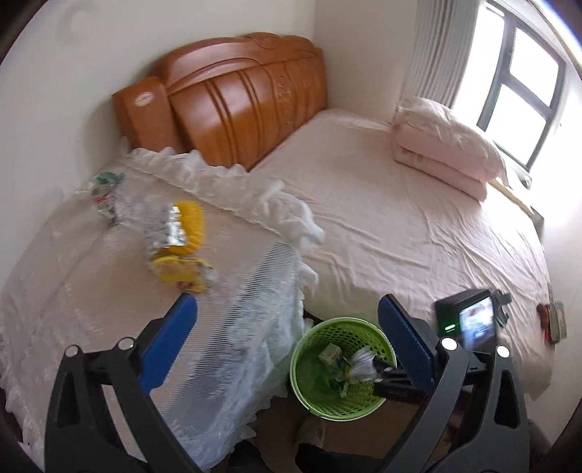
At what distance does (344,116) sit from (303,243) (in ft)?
4.685

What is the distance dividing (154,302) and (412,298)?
65.5cm

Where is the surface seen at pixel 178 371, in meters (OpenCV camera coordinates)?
(-0.121, 0.150, 0.197)

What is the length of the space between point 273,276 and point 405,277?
1.720 ft

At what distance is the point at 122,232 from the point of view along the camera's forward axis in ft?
1.034

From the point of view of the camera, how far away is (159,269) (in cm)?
23.6

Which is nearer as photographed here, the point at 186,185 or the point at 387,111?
the point at 186,185

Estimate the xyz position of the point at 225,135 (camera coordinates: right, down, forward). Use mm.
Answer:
(-214, -353, 701)

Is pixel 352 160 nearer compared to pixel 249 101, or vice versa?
pixel 249 101

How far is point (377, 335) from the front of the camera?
0.505 metres

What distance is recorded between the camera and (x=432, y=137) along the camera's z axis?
0.852 metres

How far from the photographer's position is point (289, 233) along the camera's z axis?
329mm

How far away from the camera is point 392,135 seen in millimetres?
1149

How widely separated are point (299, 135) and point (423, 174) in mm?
718

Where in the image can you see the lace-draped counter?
[91, 291]

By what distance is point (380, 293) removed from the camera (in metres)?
0.597

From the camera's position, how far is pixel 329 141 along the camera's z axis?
1.137m

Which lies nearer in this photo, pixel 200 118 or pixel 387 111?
pixel 200 118
